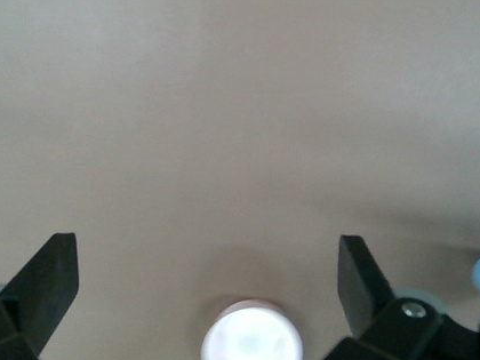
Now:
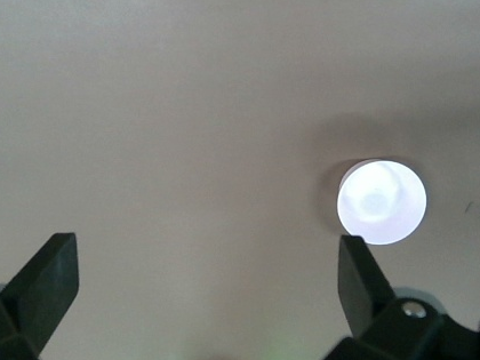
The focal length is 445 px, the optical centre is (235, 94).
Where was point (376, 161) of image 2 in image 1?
[259, 305]
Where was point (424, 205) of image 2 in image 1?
out of view
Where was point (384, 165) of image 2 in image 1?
[266, 311]
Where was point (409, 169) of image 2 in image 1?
[290, 322]
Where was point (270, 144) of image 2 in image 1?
[159, 256]
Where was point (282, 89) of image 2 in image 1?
[186, 204]
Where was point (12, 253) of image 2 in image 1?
out of view
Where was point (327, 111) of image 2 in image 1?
[225, 238]
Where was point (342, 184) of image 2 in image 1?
[220, 318]
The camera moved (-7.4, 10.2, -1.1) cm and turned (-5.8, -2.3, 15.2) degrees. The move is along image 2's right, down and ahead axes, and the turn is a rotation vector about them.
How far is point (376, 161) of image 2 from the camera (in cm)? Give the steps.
Same point in image 1: (259, 305)
Lens distortion: small
Without the rotation = (259, 305) rotated by (5.8, 2.3, -15.2) degrees = (322, 238)
Disparity in y = 238 - 161 = 77 px
Pixels from centre = 238 - 94 = 144 px
Depth = (focal length × move down - pixels from centre × move ahead) / disparity = (445 × 10.2 - 144 × (-1.1)) / 77 = (4539 - (-158.4)) / 77 = 4697.4 / 77 = 61.0 cm
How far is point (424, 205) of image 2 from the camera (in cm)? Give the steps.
Same point in image 1: out of view, so can't triangulate
Estimated depth ≈ 60.7 cm
